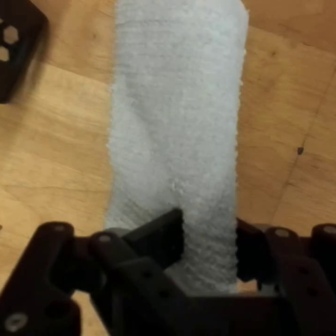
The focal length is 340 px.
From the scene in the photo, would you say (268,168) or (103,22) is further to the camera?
(268,168)

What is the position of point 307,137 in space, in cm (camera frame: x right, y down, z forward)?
(11.3, -2.5, 29.9)

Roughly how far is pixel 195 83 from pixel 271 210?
19.8cm

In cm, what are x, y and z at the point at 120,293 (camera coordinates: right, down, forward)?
(-1.4, 3.6, 9.7)

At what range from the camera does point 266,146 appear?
298 millimetres

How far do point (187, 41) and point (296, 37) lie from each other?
179 mm

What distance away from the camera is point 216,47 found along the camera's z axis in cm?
14.0

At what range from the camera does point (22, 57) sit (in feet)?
0.84

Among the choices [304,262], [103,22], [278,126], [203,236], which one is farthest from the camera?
[278,126]

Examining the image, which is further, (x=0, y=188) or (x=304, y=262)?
(x=0, y=188)

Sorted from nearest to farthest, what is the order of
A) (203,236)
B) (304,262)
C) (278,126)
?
(304,262) → (203,236) → (278,126)

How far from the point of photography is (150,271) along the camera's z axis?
97mm

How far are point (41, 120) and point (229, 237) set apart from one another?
0.20 m

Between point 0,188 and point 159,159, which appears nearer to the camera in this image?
point 159,159

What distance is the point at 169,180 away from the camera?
149mm

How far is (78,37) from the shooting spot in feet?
0.89

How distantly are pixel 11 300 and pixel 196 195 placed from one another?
0.265 ft

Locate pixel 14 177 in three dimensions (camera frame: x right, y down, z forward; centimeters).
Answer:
(-13.6, 0.8, 28.8)

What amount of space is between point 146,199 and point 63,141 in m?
0.16

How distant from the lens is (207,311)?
0.261ft

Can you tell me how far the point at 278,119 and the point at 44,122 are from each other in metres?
0.20

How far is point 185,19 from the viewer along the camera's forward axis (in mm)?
138

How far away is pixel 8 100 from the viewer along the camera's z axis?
27.4cm
